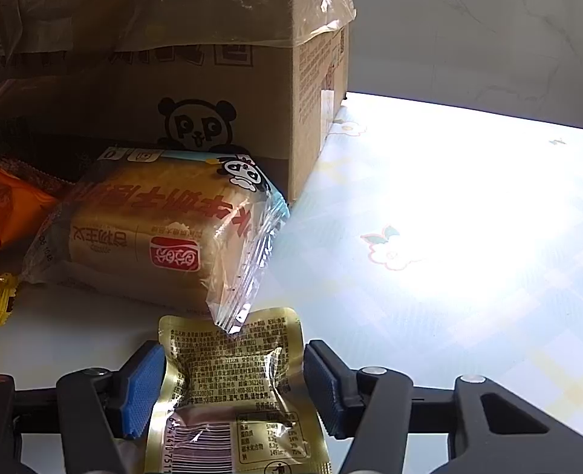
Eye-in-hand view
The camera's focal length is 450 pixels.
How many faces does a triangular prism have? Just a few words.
Five faces

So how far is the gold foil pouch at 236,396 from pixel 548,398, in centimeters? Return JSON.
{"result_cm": 12.5}

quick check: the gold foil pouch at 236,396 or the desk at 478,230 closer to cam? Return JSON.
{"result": "gold foil pouch"}

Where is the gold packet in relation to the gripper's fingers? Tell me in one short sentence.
The gold packet is between the gripper's two fingers.

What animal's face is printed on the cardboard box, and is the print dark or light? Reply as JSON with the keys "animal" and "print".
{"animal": "panda", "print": "dark"}

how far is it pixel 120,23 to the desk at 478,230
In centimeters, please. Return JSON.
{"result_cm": 22.8}

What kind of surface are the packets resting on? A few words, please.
A pale, flower-patterned tabletop

